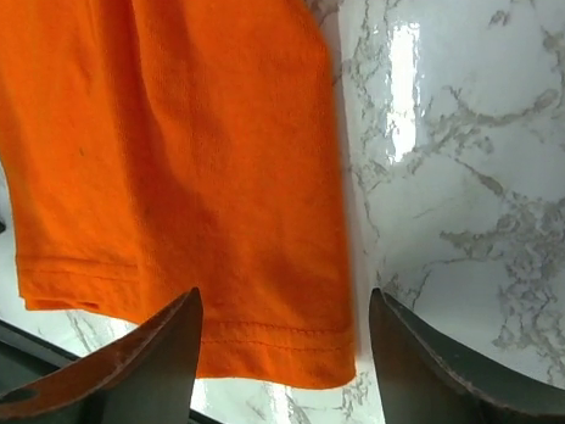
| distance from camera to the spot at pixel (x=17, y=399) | 0.071 m. |
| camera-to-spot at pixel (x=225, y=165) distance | 0.156 m. |
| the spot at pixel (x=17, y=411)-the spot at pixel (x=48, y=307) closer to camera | The spot at pixel (x=17, y=411). |
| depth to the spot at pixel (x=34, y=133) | 0.219 m. |
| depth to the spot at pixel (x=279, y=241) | 0.153 m. |
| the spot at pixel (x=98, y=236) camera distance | 0.217 m. |
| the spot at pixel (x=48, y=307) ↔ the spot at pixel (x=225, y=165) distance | 0.149 m. |
